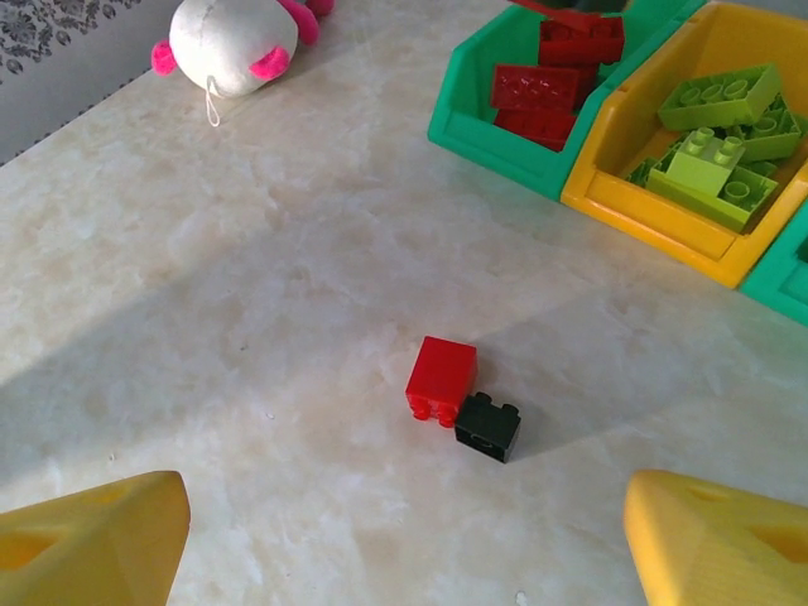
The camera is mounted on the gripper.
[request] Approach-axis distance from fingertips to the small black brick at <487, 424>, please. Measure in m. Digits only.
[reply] 0.145
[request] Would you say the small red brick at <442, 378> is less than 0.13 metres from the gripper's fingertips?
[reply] No.
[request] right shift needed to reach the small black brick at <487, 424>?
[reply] Yes.
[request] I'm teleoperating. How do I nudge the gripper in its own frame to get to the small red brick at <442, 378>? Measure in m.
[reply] right by 0.022 / down by 0.086 / forward by 0.167
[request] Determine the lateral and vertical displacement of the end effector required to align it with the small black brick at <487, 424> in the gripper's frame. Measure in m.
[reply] right by 0.045 / down by 0.100
